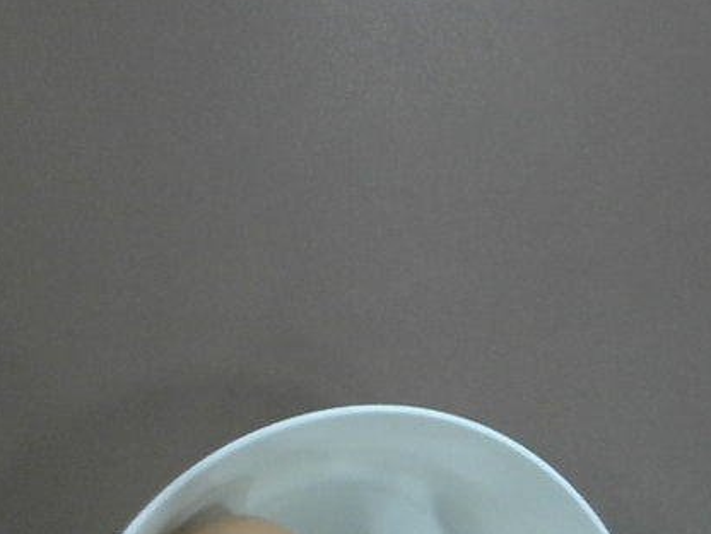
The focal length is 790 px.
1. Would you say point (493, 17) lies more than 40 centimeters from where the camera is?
No
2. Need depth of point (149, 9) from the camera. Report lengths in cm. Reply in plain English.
Point (149, 9) sits 22.2 centimeters from the camera.
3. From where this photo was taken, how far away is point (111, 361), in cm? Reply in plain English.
In this image, the depth of point (111, 361) is roughly 19.9 centimeters.
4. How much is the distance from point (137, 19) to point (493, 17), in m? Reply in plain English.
In the real scene, point (137, 19) and point (493, 17) are separated by 0.103 meters, point to point.
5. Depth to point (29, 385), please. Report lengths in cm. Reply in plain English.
The camera is separated from point (29, 385) by 19.4 centimeters.
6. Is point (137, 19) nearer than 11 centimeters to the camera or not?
No
